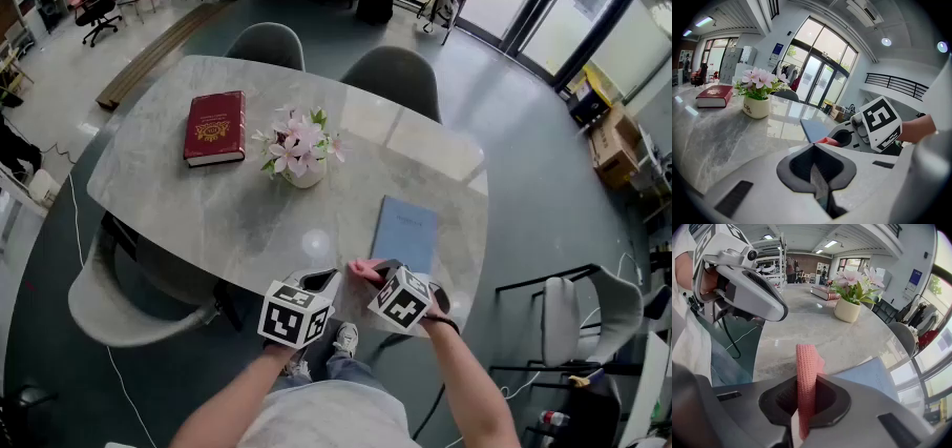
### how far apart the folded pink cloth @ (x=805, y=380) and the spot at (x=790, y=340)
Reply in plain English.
It's about 13.3 cm.

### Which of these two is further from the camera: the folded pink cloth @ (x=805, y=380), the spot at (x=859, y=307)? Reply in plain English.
The spot at (x=859, y=307) is further.

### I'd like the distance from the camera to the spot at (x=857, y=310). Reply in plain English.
It's 25.7 cm away.

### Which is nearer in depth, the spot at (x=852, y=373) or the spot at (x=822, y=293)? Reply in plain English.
The spot at (x=852, y=373).

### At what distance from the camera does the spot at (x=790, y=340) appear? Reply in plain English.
19.0 cm, roughly.

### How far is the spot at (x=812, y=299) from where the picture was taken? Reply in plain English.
About 41.0 cm.

